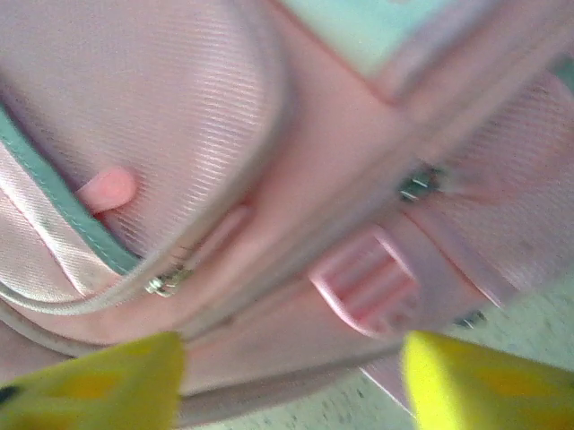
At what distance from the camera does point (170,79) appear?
approximately 4.8 inches
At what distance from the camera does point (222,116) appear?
approximately 4.5 inches
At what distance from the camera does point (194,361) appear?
approximately 5.0 inches
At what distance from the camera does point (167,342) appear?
approximately 3.3 inches
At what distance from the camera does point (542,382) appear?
approximately 2.5 inches
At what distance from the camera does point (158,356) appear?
approximately 3.0 inches
